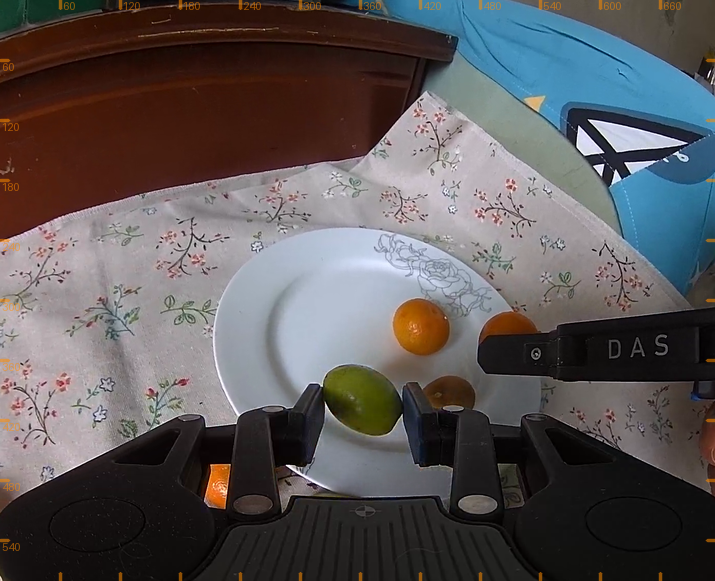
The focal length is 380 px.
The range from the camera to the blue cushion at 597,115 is 9.0 in.
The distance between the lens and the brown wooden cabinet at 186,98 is 9.6 in.
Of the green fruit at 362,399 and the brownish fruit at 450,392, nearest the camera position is the green fruit.
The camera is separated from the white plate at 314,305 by 9.6 in.
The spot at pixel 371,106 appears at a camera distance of 13.6 in.
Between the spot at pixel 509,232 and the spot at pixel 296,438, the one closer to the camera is the spot at pixel 296,438.
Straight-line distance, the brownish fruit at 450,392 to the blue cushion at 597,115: 9.2 in.
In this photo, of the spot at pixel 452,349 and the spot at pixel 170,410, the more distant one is the spot at pixel 452,349.
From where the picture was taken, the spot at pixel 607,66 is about 8.1 in away.
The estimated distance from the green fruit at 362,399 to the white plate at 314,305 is 4.6 in.
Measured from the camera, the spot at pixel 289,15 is 8.9 in away.
